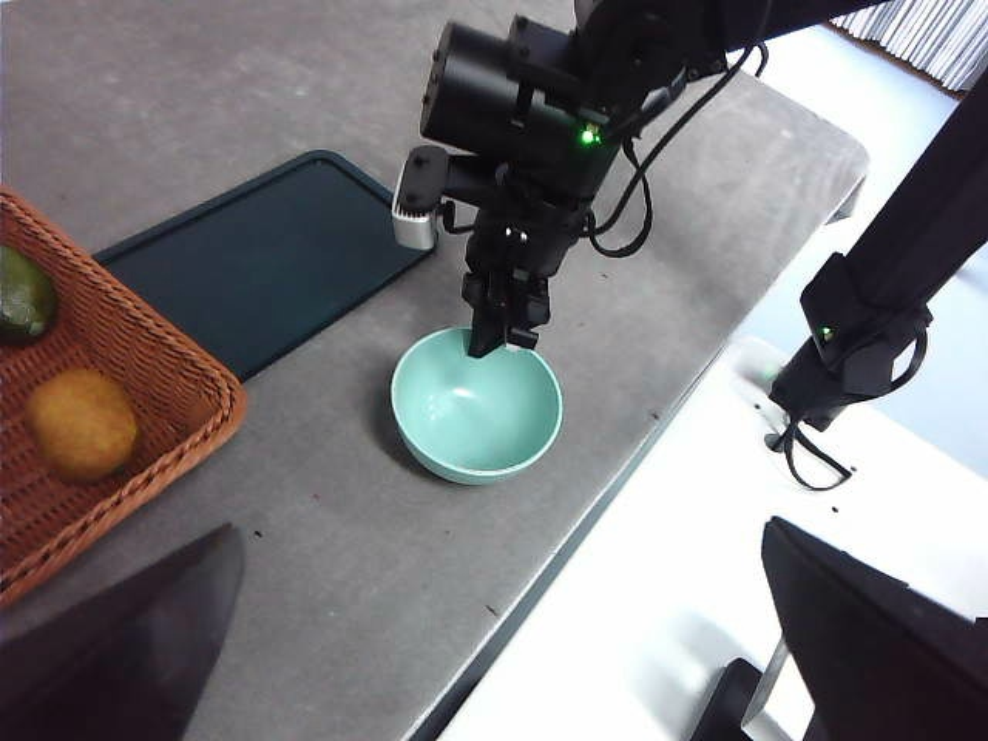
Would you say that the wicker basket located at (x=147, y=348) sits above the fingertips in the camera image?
yes
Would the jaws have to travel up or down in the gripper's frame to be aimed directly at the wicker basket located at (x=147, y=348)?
down
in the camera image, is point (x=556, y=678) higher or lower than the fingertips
lower
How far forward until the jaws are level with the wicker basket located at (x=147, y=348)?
33.0 centimetres
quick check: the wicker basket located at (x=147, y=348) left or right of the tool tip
left
